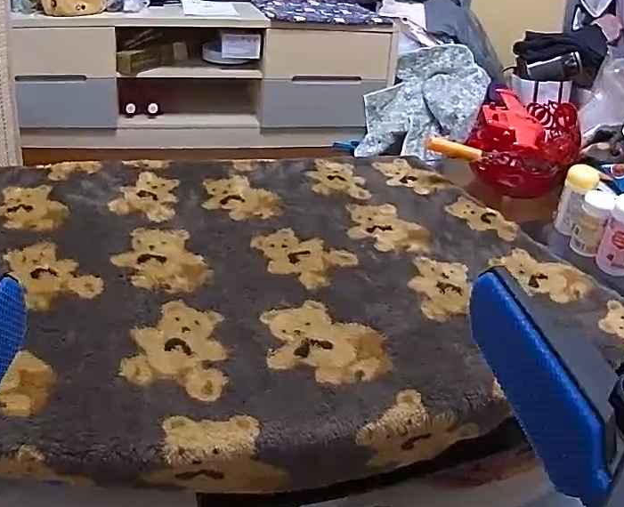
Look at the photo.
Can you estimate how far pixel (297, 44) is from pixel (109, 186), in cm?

121.0

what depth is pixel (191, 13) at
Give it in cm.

172.4

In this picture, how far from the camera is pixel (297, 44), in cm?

177.5

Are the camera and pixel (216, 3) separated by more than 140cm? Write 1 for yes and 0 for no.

1

